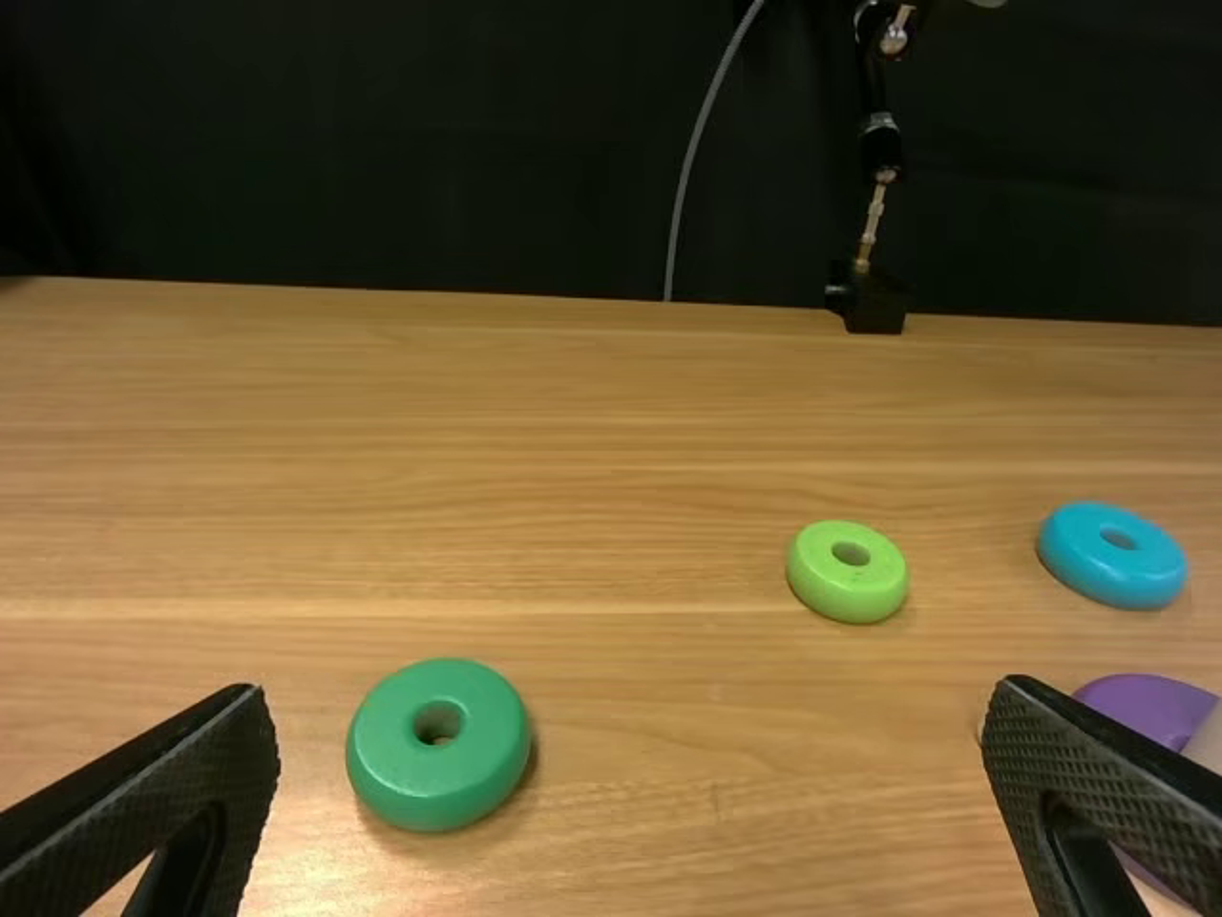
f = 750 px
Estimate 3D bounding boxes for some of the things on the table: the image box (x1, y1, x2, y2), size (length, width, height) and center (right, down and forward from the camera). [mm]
dark green ring: [346, 659, 531, 831]; [54, 53, 21]; [-55, 94, 240] mm

